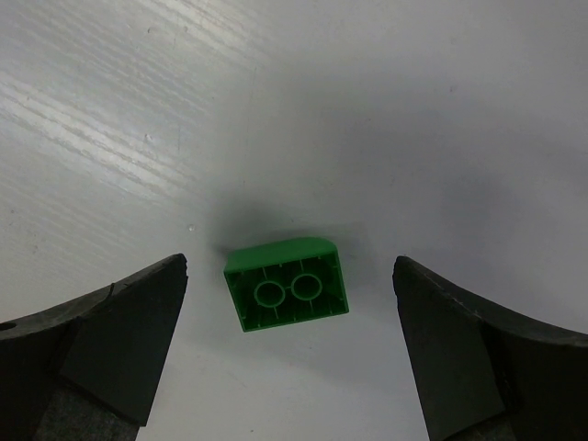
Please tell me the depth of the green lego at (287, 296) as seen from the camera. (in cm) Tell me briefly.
The z-distance from the camera to the green lego at (287, 296) is 16.2 centimeters.
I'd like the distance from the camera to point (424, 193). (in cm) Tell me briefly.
In this image, the depth of point (424, 193) is roughly 16.1 centimeters.
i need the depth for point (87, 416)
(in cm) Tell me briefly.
The camera sees point (87, 416) at a depth of 8.3 centimeters.
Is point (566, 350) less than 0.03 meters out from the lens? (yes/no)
no
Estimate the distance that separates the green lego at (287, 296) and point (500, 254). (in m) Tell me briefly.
The Euclidean distance from the green lego at (287, 296) to point (500, 254) measures 0.104 meters.
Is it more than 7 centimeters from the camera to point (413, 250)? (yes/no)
yes
